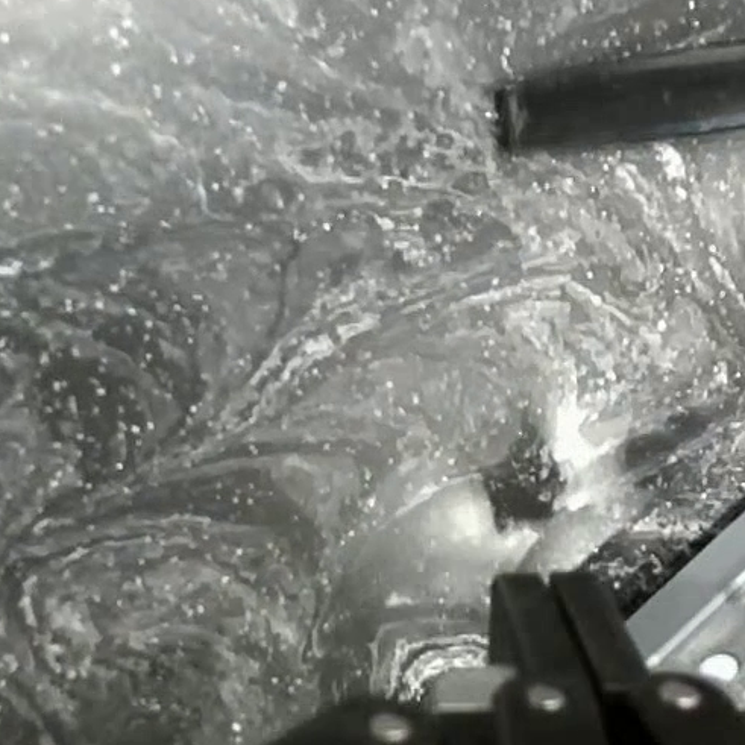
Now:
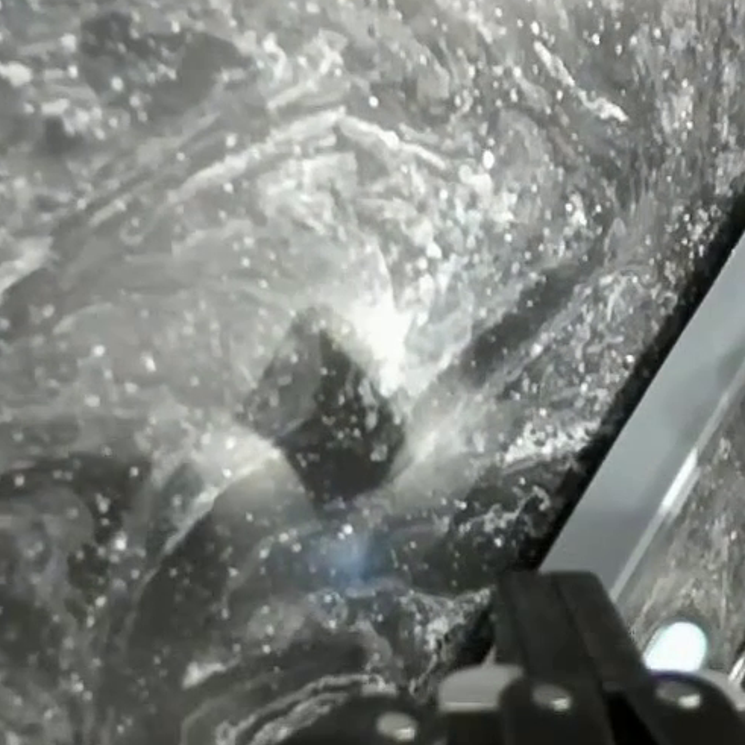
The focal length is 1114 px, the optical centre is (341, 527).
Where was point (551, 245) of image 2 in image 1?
[697, 391]
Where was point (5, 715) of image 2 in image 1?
[281, 582]
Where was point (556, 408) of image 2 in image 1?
[679, 504]
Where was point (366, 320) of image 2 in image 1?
[554, 408]
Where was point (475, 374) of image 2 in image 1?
[624, 463]
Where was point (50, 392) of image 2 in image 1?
[356, 401]
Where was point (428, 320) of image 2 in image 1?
[597, 419]
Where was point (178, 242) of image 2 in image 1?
[449, 333]
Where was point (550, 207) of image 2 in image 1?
[701, 365]
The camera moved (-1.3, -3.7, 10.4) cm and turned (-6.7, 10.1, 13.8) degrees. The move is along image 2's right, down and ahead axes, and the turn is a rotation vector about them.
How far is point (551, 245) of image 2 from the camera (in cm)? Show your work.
Same point in image 1: (697, 391)
Lens distortion: small
Corrected for the turn = (697, 391) rotated by (6.7, -10.1, -13.8) degrees = (441, 207)
Disparity in x = 441 - 551 = -110 px
Pixels from centre = 441 - 341 = 100 px
Depth = (focal length * move right - pixels from centre * move ahead) / disparity = (1114 * (-1.3) - 100 * 10.4) / (-110) = (-1448.2 - 1040) / (-110) = -2488.2 / (-110) = 22.6 cm
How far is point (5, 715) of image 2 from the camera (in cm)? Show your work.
Same point in image 1: (281, 582)
Lens distortion: small
Corrected for the turn = (281, 582) rotated by (6.7, -10.1, -13.8) degrees = (81, 489)
Disparity in y = 489 - 715 = -226 px
Pixels from centre = 489 - 527 = -38 px
Depth = (focal length * move down - pixels from centre * move ahead) / disparity = (1114 * (-3.7) - (-38) * 10.4) / (-226) = (-4121.8 - (-395.2)) / (-226) = -3726.6 / (-226) = 16.5 cm
